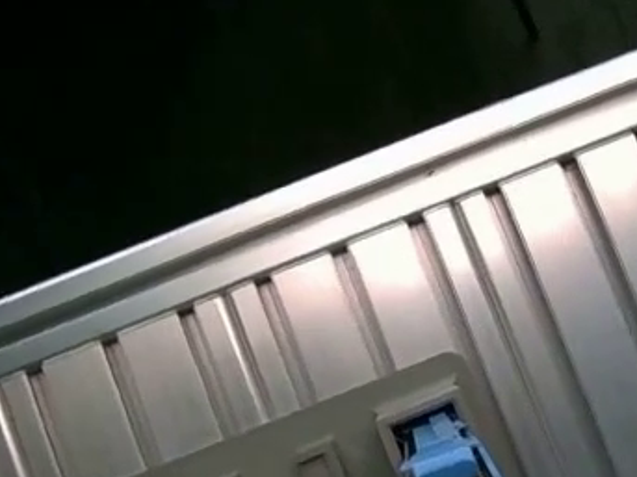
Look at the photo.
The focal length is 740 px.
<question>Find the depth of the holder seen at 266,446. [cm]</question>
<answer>33.1 centimetres.</answer>
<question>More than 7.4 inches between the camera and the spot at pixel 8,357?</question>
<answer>Yes.</answer>
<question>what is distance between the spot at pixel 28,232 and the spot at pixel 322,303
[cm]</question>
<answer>94.2 centimetres.</answer>
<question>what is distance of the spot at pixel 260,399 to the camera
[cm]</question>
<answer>34.3 centimetres.</answer>
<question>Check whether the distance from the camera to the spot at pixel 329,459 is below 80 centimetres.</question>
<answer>Yes.</answer>
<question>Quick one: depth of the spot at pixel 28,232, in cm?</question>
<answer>117.6 centimetres.</answer>
